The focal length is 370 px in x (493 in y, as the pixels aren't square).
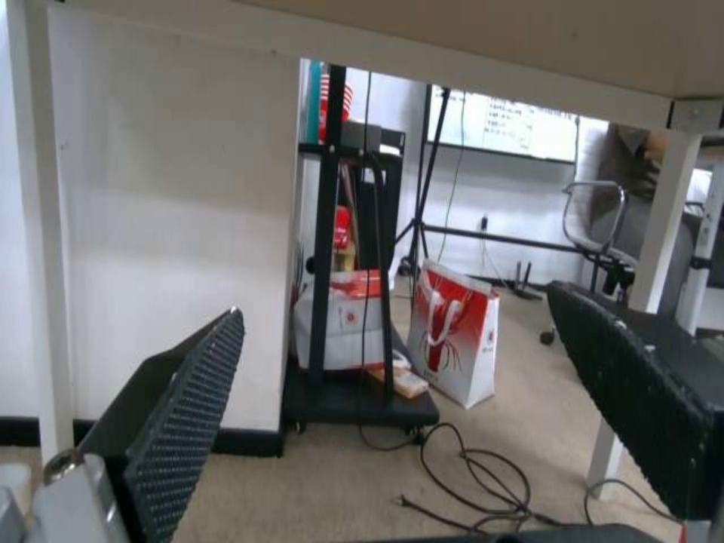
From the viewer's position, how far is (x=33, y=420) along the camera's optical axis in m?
0.778

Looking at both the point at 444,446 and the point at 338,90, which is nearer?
the point at 338,90

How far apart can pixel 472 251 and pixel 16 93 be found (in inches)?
110.72

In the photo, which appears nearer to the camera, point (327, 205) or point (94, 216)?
point (94, 216)

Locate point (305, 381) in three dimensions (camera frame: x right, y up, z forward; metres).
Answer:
(-0.153, -0.210, 1.021)

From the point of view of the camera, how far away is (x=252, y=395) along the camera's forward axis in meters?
0.835

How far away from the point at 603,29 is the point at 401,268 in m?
2.425

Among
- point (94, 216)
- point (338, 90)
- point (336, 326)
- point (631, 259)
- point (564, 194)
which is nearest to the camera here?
point (94, 216)

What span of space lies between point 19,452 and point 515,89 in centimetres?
114.9

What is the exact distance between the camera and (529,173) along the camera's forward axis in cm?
292.2

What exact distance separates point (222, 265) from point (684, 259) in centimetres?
158.0

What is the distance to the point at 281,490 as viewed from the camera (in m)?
0.778

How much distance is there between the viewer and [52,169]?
25.12 inches

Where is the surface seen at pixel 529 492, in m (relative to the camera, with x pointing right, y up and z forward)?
(0.401, -0.379, 0.870)

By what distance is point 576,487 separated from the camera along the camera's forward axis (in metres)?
0.920

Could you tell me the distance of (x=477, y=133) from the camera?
8.369ft

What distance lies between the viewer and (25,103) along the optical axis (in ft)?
1.942

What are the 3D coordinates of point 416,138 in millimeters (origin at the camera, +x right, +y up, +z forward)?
(414, 795, 2725)

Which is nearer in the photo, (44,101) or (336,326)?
(44,101)

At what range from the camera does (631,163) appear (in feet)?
5.137

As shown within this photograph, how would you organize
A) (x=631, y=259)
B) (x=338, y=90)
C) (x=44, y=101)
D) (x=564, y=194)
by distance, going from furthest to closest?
(x=564, y=194)
(x=631, y=259)
(x=338, y=90)
(x=44, y=101)

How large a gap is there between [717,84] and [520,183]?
97.29 inches

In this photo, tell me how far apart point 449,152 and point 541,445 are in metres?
2.073
